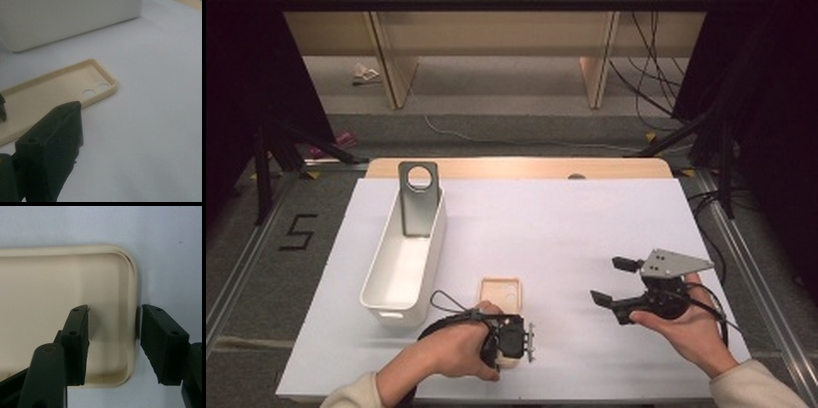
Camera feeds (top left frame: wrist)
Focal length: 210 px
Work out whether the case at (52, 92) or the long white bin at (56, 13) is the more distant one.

the long white bin

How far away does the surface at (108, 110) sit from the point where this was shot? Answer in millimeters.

roughly 258 mm

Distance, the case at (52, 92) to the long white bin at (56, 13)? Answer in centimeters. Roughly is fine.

roughly 14 cm

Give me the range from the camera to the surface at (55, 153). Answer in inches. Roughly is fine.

roughly 3 in

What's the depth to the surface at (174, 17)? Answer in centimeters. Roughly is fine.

roughly 41 cm

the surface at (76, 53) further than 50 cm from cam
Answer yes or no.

no

